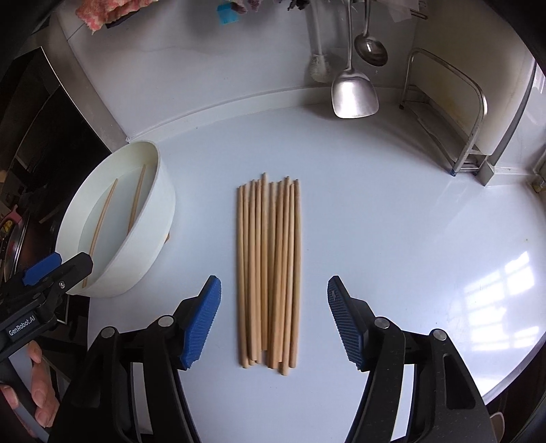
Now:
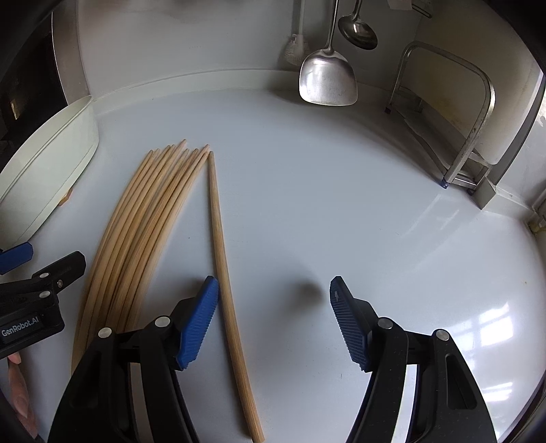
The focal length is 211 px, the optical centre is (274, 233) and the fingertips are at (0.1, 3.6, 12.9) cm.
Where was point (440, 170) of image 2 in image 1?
[449, 162]
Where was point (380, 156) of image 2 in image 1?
[396, 157]
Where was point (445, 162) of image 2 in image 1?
[453, 155]
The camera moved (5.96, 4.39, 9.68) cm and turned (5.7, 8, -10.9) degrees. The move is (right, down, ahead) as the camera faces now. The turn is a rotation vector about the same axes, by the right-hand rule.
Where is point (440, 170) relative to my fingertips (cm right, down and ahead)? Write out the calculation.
Same point in image 1: (449, 162)
Lens distortion: too large to triangulate
Depth ≈ 20.4 cm
Right of the camera ≈ 21.8 cm
Down from the camera ≈ -8.3 cm
From the fingertips = (right, down, depth) - fingertips = (21.8, -8.3, 20.4) - (0.1, 3.6, 12.9) = (21.7, -11.9, 7.5) cm
Between the fingers? no
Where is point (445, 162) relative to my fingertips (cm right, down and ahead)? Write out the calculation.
Same point in image 1: (453, 155)
Lens distortion: too large to triangulate
Depth ≈ 19.7 cm
Right of the camera ≈ 22.5 cm
Down from the camera ≈ -9.4 cm
From the fingertips = (right, down, depth) - fingertips = (22.5, -9.4, 19.7) - (0.1, 3.6, 12.9) = (22.4, -13.0, 6.8) cm
Between the fingers? no
